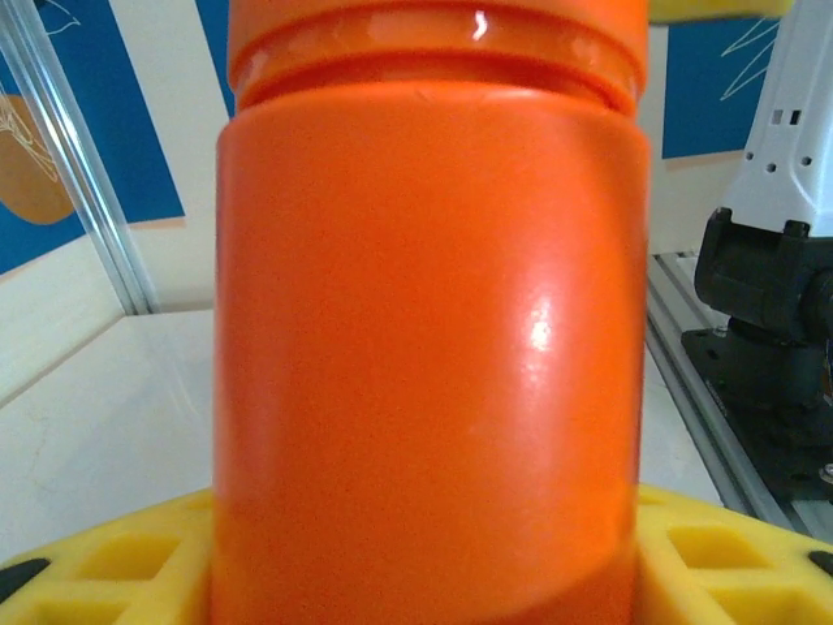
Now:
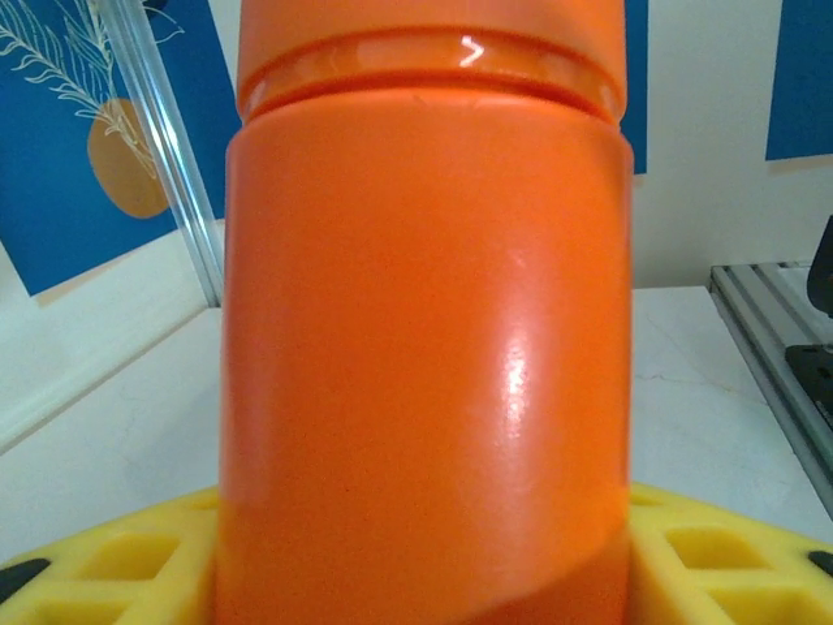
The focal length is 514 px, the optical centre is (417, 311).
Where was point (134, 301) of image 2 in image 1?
[40, 313]
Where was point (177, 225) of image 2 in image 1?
[85, 230]
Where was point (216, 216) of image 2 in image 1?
[129, 220]
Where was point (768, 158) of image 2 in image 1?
[664, 156]
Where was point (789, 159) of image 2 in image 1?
[682, 157]
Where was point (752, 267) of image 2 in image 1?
[655, 257]
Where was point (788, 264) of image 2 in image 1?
[685, 254]
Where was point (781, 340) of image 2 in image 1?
[678, 326]
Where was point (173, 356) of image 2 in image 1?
[88, 369]
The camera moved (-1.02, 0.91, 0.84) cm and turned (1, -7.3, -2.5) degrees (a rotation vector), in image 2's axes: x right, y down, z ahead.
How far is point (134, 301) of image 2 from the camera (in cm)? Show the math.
In image 1: (40, 313)
Lens distortion: small
Without the rotation = (40, 313) rotated by (-1, 7.3, 2.5) degrees = (133, 308)
Parallax in y = 308 - 301 = 7 px, too small to triangulate
Estimated depth ≈ 70.1 cm
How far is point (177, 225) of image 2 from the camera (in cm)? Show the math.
In image 1: (85, 230)
Lens distortion: small
Without the rotation = (85, 230) rotated by (-1, 7.3, 2.5) degrees = (175, 232)
Parallax in y = 232 - 225 = 7 px, too small to triangulate
Estimated depth ≈ 78.6 cm
